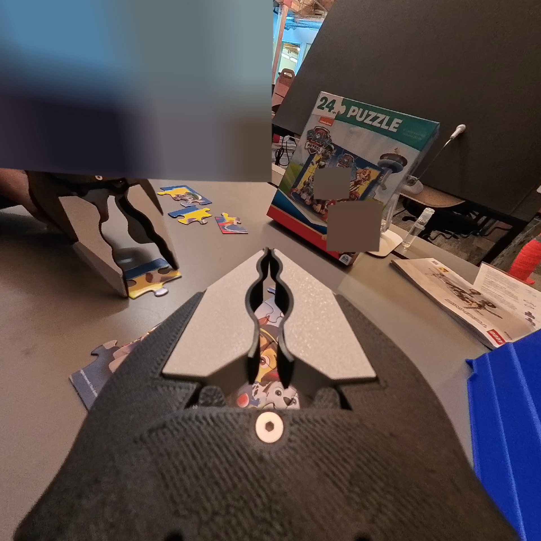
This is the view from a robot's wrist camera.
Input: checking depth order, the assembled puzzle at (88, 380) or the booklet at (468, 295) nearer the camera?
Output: assembled puzzle
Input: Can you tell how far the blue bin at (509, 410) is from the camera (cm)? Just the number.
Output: 19.1
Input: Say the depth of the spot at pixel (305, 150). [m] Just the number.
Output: 0.379
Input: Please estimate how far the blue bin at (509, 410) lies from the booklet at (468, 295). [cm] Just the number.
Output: 24.1
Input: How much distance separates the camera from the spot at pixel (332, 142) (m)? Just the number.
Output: 0.354
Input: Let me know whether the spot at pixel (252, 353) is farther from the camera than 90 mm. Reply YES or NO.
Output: NO
